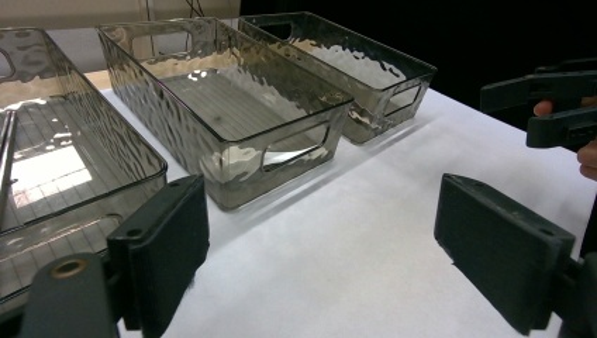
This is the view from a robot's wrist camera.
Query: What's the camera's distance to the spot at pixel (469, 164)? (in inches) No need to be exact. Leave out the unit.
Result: 15
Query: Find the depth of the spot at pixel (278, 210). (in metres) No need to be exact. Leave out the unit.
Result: 0.28
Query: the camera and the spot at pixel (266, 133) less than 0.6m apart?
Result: yes
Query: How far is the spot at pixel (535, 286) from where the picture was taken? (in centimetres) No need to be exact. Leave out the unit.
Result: 6
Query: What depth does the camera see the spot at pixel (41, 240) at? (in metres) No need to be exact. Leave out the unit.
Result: 0.15
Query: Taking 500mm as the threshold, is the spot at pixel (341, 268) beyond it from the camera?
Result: no
